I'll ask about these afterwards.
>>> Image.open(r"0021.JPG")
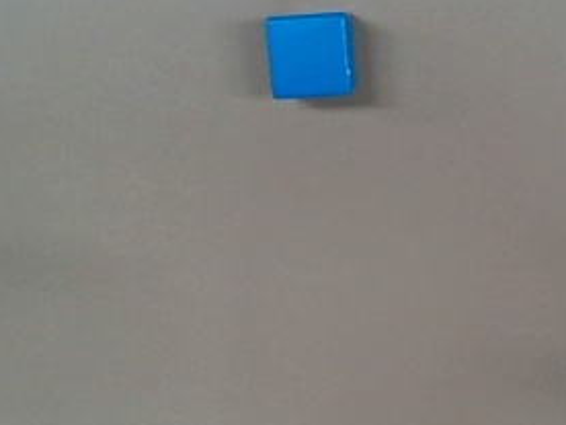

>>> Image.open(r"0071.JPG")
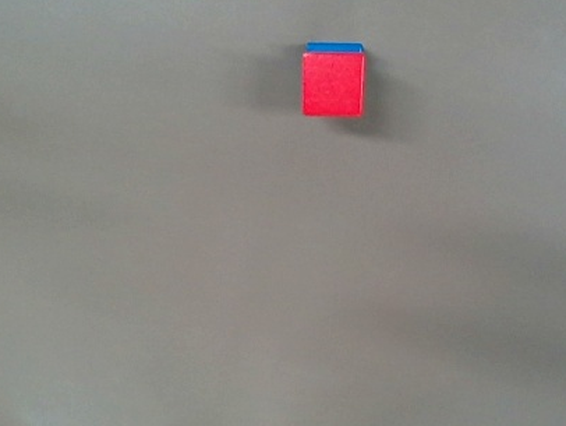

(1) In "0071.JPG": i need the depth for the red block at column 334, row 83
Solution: Approx. 17.8 inches
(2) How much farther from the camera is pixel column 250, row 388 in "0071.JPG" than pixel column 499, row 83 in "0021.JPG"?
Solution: 4.2 inches
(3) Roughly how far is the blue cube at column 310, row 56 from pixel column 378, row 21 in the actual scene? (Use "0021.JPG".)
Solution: Approx. 2.5 inches
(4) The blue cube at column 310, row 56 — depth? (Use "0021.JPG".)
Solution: Approx. 19.8 inches
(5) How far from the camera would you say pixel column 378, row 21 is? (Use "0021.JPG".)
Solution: Approx. 21.1 inches
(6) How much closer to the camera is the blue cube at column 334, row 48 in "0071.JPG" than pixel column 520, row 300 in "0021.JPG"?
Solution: 3.2 inches
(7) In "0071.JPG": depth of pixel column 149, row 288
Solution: Approx. 24.3 inches
